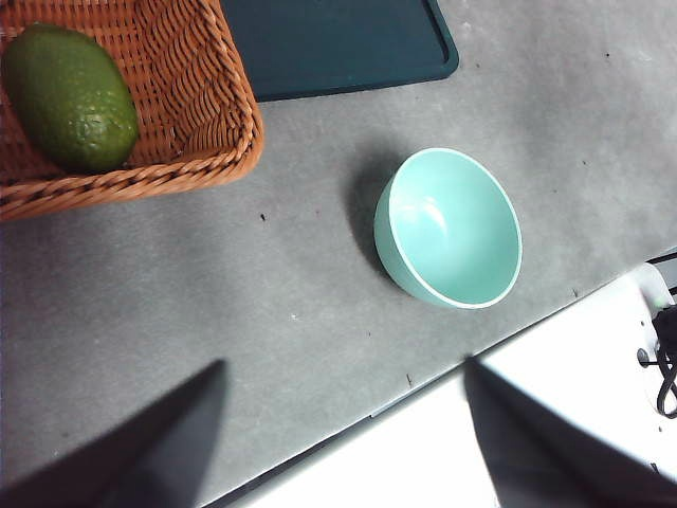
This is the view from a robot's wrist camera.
If you compare how far the wicker basket at (172,50) and the avocado are from the gripper's fingertips, which one is farther? Format: JSON
Answer: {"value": "wicker basket"}
Keeping the bowl at (447,235) where it is, which way must the avocado be moved to reach it, right or left? Format: JSON
Answer: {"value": "right"}
If the gripper moves 10 cm forward, will its fingertips overshoot the bowl at (447,235)? Format: JSON
Answer: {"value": false}
